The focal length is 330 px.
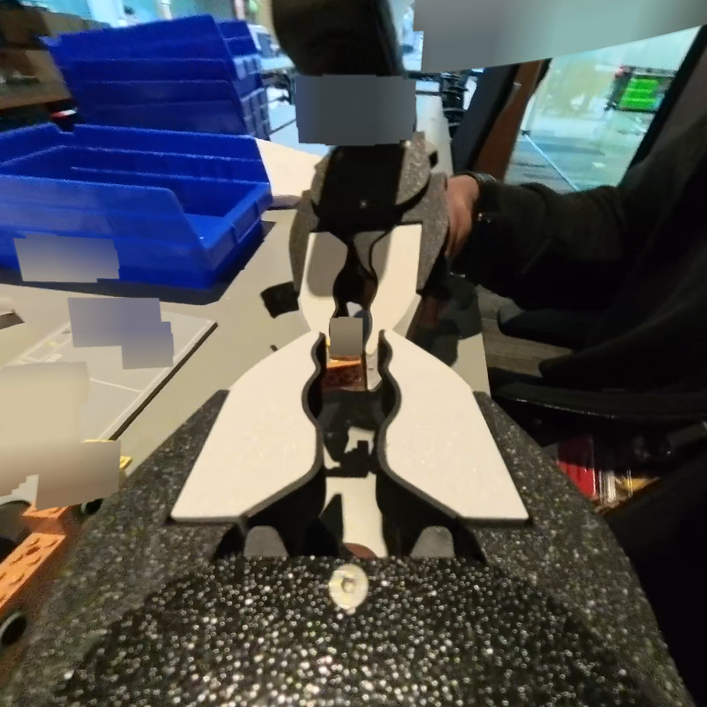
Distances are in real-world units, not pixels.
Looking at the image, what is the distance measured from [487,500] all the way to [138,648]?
0.060m

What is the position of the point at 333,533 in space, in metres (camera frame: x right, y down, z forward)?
(-0.011, 0.101, 0.181)

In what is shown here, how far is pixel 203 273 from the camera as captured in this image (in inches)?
13.18

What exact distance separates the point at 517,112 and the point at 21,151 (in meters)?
1.579

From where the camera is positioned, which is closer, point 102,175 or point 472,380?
point 472,380

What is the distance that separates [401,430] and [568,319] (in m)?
0.437

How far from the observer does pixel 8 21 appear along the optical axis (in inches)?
70.54

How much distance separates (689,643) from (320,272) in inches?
11.08

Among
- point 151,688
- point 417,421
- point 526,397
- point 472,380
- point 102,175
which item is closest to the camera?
point 151,688

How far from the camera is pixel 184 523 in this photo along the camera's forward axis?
60 millimetres

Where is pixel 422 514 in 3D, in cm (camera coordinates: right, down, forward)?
(1.4, 3.3, 6.5)

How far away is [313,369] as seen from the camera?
0.102m

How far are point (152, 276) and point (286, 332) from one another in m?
0.165

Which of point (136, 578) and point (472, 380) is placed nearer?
point (136, 578)

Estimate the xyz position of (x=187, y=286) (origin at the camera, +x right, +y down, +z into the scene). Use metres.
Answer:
(-0.177, -0.070, 0.352)

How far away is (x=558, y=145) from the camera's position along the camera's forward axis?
427.9cm

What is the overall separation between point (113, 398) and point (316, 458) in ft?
0.767

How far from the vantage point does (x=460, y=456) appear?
2.90 inches

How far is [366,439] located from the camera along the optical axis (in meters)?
0.226

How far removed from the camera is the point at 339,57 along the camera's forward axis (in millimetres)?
141

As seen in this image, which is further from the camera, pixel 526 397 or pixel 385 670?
pixel 526 397

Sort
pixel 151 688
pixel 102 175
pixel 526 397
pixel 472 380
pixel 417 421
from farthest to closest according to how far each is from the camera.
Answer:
1. pixel 102 175
2. pixel 526 397
3. pixel 472 380
4. pixel 417 421
5. pixel 151 688

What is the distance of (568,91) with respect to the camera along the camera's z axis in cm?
411.4
